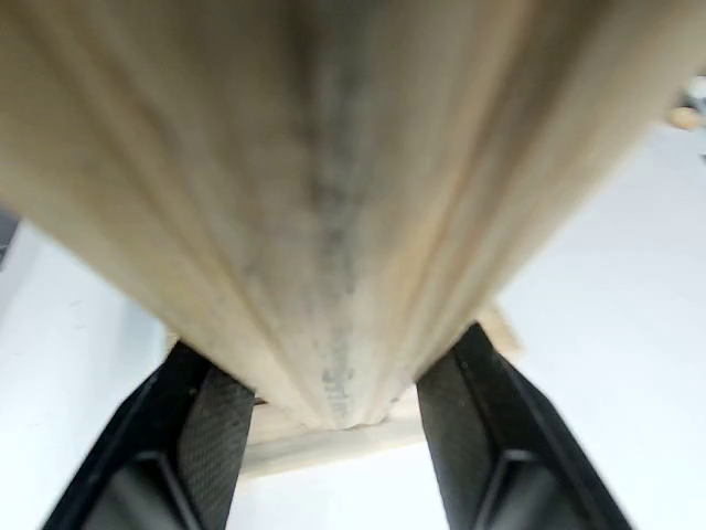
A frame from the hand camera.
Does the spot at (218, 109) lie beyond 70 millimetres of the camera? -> no
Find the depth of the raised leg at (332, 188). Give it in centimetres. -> roughly 4.1 centimetres
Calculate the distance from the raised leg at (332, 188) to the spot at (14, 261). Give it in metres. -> roughly 0.317 metres
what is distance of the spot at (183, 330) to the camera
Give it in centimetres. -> roughly 6.4 centimetres
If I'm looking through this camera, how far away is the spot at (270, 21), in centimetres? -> roughly 3.1 centimetres
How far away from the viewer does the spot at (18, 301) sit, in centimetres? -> roughly 22.4 centimetres
